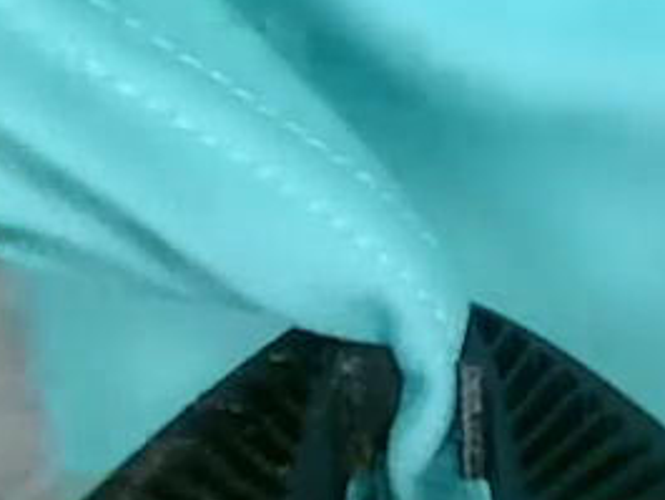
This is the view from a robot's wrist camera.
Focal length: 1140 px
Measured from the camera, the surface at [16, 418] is 0.177 metres away.
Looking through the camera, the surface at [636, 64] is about 0.146 metres away.
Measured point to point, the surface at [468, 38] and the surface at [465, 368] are 0.043 metres apart.
